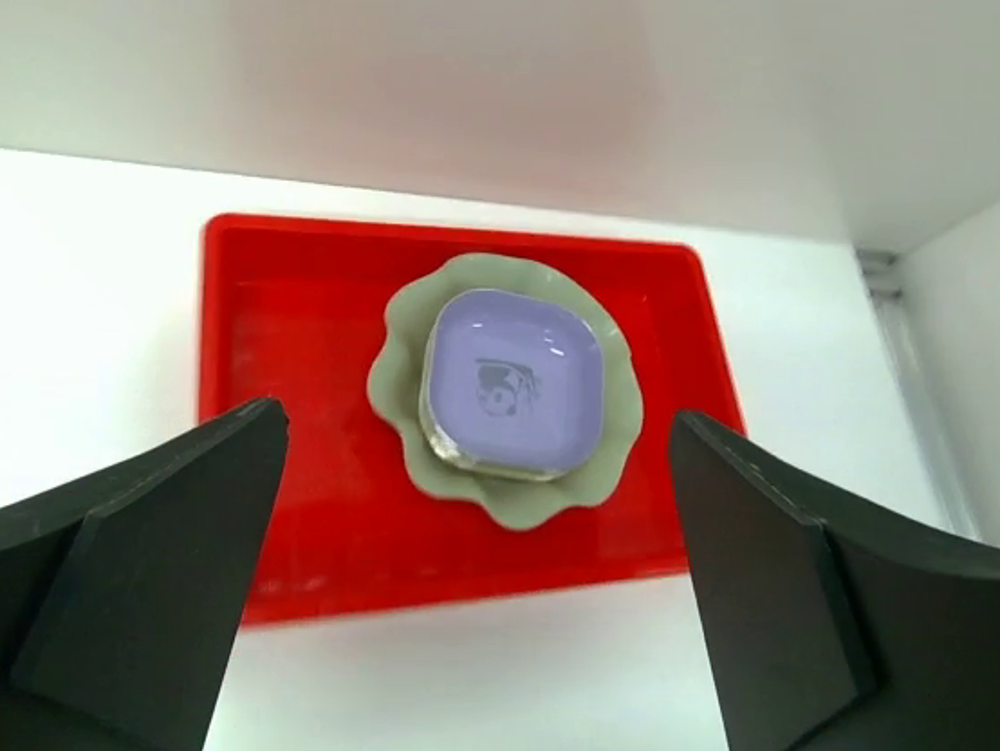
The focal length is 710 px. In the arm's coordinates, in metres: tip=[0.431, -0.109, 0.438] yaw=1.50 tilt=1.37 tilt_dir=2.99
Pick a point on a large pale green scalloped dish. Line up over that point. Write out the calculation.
Large pale green scalloped dish: at (520, 504)
Spot straight below the gripper: (296, 601)
Error right in the picture ≈ 0.157 m
Error up in the picture ≈ 0.079 m
Picture right, in the arm's axes = (cos(yaw), sin(yaw)) = (cos(1.50), sin(1.50)) = (0.071, 0.997)
Picture up, in the arm's axes = (-sin(yaw), cos(yaw)) = (-0.997, 0.071)
Move = error right * picture right + error up * picture up = 0.157 * (0.071, 0.997) + 0.079 * (-0.997, 0.071) = (-0.068, 0.162) m
New position = tip + move = (0.431, -0.109) + (-0.068, 0.162) = (0.363, 0.053) m
Length of the move = sqrt((-0.068)^2 + 0.162^2) = 0.176 m
Lined up already (within 0.02 m)? 0.176 >= 0.02, so no
